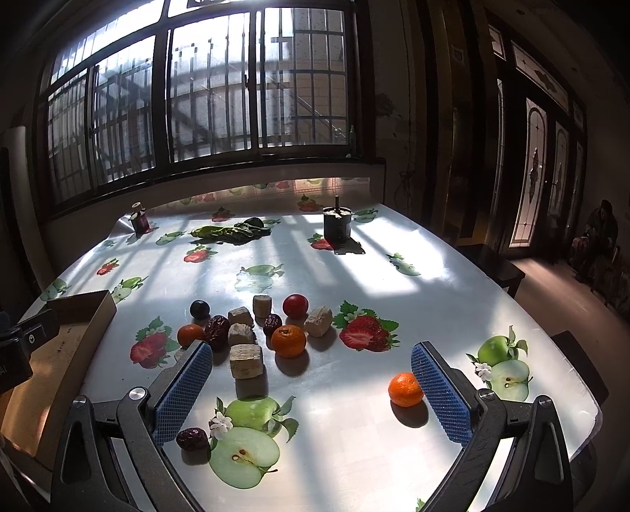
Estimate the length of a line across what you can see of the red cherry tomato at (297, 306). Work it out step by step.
Real size ≈ 3.1 cm
Edges: (282, 304), (308, 308)
Size in the image = √((308 − 282)² + (308 − 304)²) = 26 px
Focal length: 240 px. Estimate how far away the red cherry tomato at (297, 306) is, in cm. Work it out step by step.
Distance from the camera = focal length × real size / size in the image = 240 × 3.1 / 26 = 28.6 cm
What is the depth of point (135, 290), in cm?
35.1
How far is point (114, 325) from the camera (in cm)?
27.0
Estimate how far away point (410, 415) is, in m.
0.171
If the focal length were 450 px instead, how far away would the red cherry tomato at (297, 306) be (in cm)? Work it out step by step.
Distance from the camera = focal length × real size / size in the image = 450 × 3.1 / 26 = 53.7 cm
